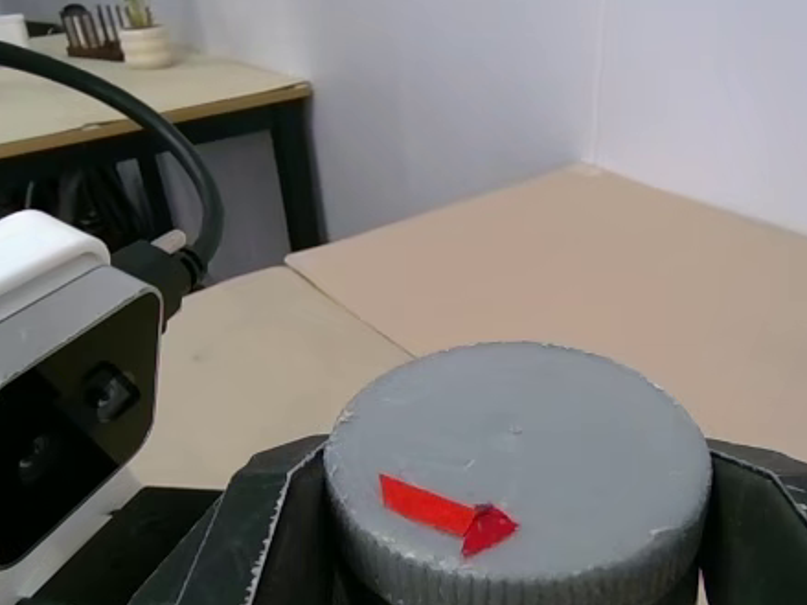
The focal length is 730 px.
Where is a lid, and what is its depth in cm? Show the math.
Pixel: (550, 434)
Endpoints: (329, 490), (708, 490)
Apparent size = 708 - 329 = 379 px
Real size ≈ 4.3 cm
Distance from the camera = focal length * real size / apparent size = 730 * 4.3 / 379 = 8.3 cm
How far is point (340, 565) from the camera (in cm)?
8.6
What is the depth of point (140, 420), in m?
0.14
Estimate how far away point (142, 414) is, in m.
0.14
